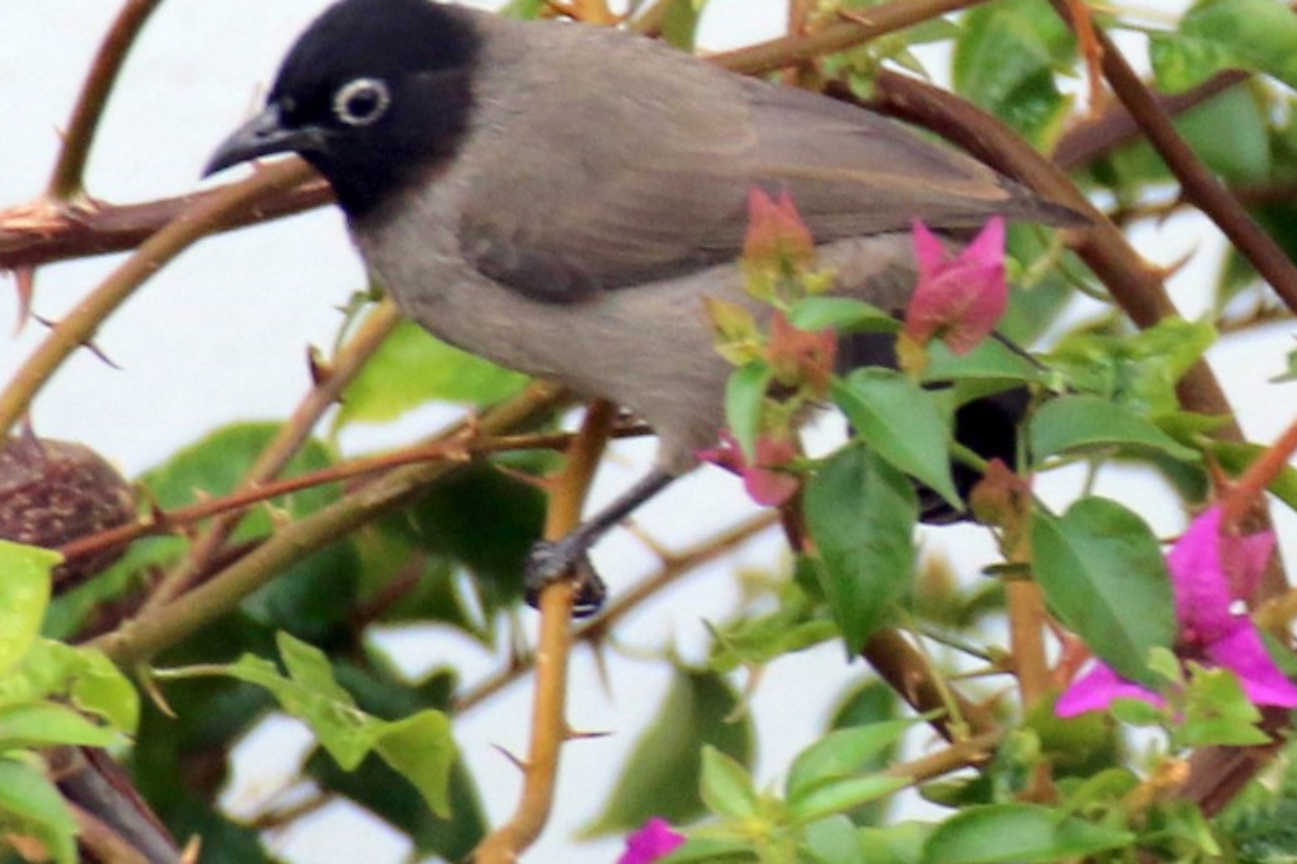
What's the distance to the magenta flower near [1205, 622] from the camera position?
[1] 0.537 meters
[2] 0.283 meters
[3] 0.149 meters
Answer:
[1] 0.537 meters
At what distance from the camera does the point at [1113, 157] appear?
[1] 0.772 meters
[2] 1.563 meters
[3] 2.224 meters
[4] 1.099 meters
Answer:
[1] 0.772 meters
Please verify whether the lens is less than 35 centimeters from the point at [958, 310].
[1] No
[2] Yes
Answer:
[1] No
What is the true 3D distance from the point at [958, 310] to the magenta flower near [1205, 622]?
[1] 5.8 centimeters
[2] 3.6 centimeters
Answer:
[1] 5.8 centimeters
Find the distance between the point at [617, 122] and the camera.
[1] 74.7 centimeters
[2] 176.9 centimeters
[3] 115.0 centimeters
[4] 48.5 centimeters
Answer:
[1] 74.7 centimeters
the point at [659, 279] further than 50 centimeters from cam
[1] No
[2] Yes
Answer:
[2] Yes
